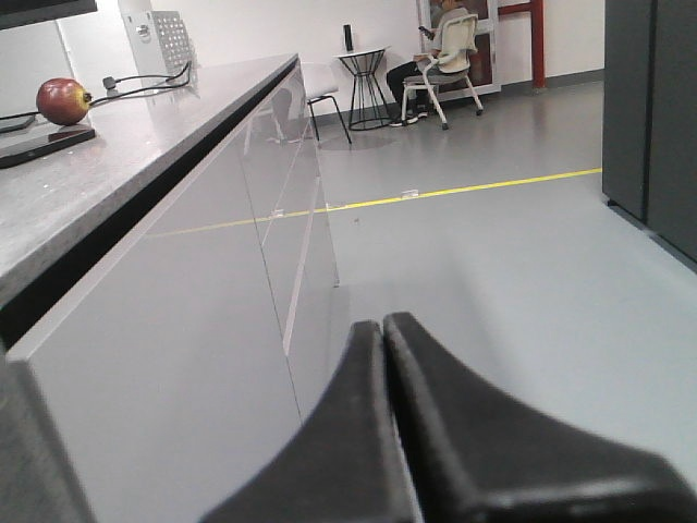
Of the two, pixel (370, 409) and pixel (553, 187), which one is farther back? pixel (553, 187)
Of the two, pixel (612, 343) and pixel (193, 471), which one is farther back? pixel (612, 343)
Of the two, pixel (159, 487) and pixel (625, 421), which one is farther back? pixel (625, 421)
